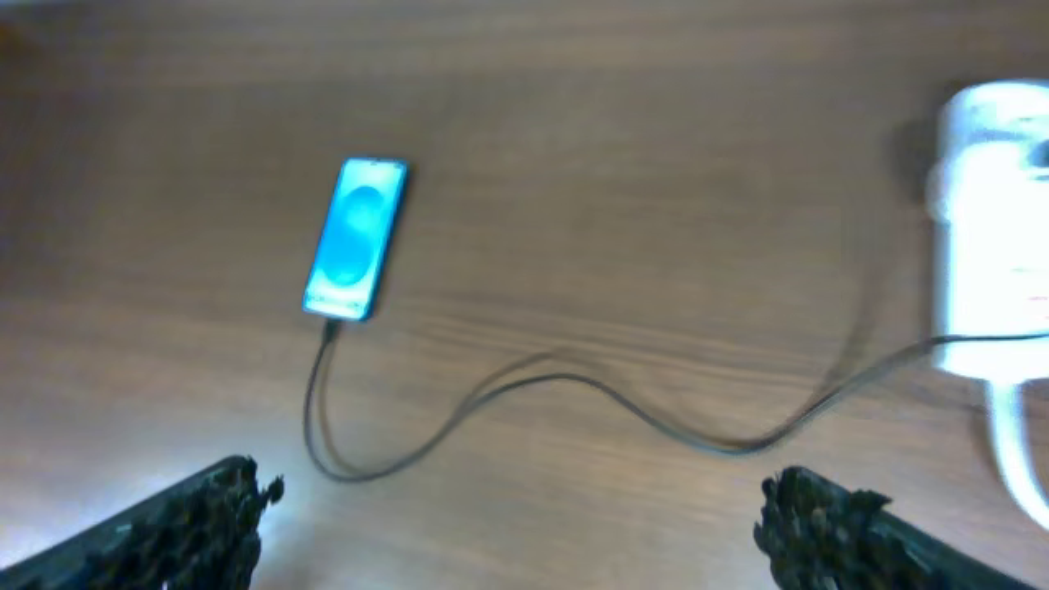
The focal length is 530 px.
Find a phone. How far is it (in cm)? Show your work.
Location: (369, 186)
Endpoints: (334, 317), (375, 160)
Apparent size = sqrt((375 - 334)**2 + (317 - 160)**2) = 162 px
Actual size ~ 16.2 cm
Depth = focal length * actual size / apparent size = 530 * 16.2 / 162 = 53.0 cm
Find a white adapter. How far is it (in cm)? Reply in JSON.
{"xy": [989, 187], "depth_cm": 33.9}
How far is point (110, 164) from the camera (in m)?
0.66
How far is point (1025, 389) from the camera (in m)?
0.35
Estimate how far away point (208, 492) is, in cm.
8.0
